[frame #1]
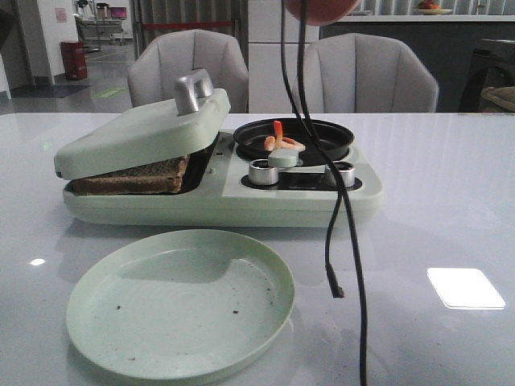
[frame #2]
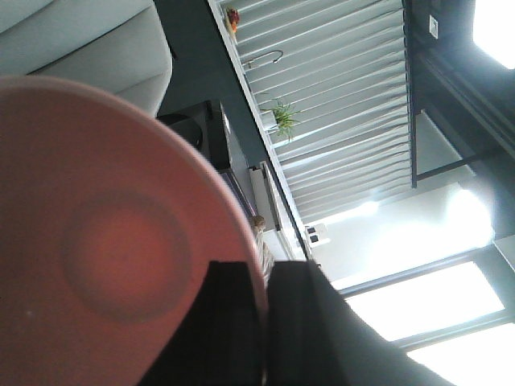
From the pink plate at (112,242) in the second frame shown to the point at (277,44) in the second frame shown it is 347.2 cm.
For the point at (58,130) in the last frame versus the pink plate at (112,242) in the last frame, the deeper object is the pink plate at (112,242) in the last frame.
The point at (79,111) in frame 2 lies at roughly 13.4 cm from the camera.
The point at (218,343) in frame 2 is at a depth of 8.4 cm.
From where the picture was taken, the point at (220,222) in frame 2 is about 15.2 cm away.
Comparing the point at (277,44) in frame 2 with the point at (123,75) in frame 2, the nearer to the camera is the point at (123,75) in frame 2.
